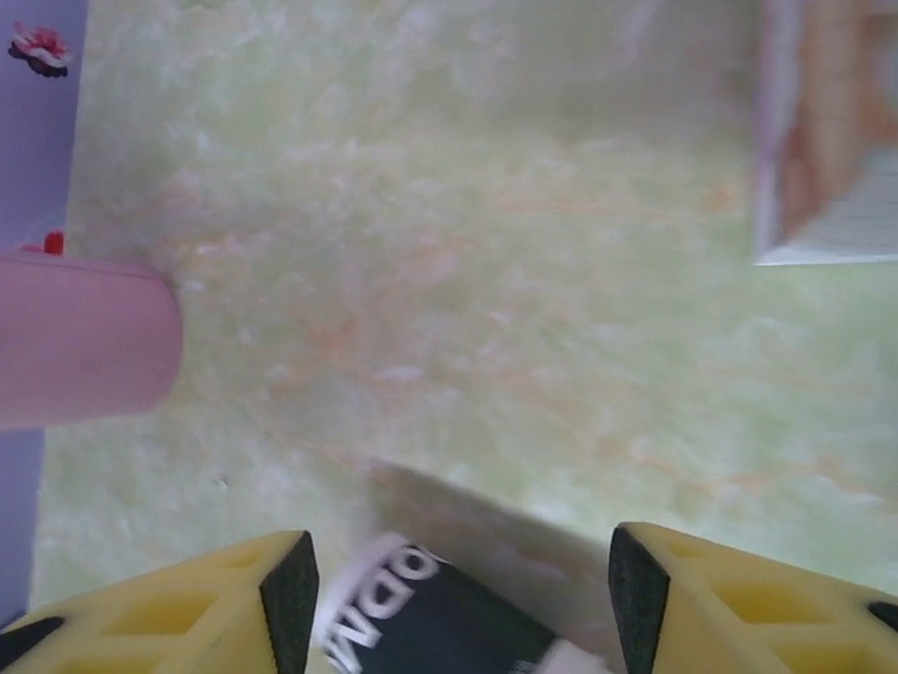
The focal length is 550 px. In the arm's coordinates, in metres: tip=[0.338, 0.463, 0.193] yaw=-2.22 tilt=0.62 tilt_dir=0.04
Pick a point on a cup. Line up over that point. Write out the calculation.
Cup: at (403, 611)
Where the gripper would land: (620, 425)
Offset right in the picture ≈ -0.081 m
Offset up in the picture ≈ -0.073 m
Picture right, in the arm's axes = (cos(yaw), sin(yaw)) = (cos(-2.22), sin(-2.22)) = (-0.605, -0.797)
Picture up, in the arm's axes = (-sin(yaw), cos(yaw)) = (0.797, -0.605)
Move = offset right × picture right + offset up × picture up = -0.081 × (-0.605, -0.797) + (-0.073) × (0.797, -0.605) = (-0.009, 0.109) m
New position = tip + move = (0.338, 0.463) + (-0.009, 0.109) = (0.329, 0.572) m
Distance to move = √((-0.009)² + 0.109²) = 0.109 m
Lined up before the move (within 0.02 m)? 0.109 ≥ 0.02, so no
